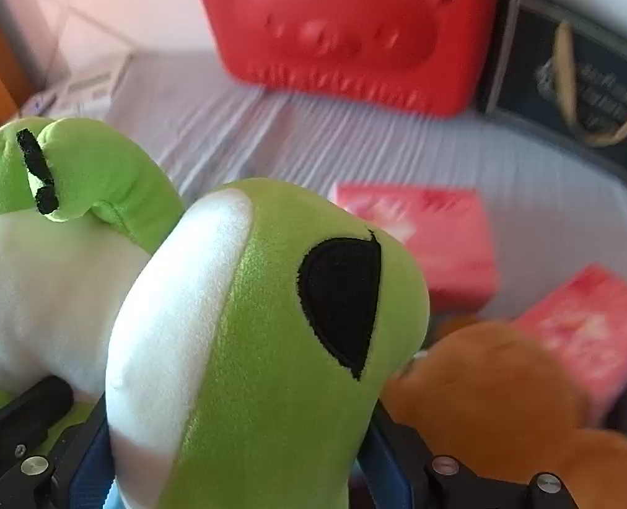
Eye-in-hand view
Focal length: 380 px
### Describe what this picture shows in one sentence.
A gripper holds a green and white plush toy above a grey cloth surface, with a brown plush, red boxes, a larger red object and a black bag around it.

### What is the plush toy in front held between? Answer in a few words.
The gripper's jaws

### State how much farther from the camera point <458, 117> is than point <156, 435>. Use a full sentence.
The range offset of point <458, 117> beyond point <156, 435> is 33 cm.

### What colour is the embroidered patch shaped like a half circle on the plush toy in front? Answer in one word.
Black

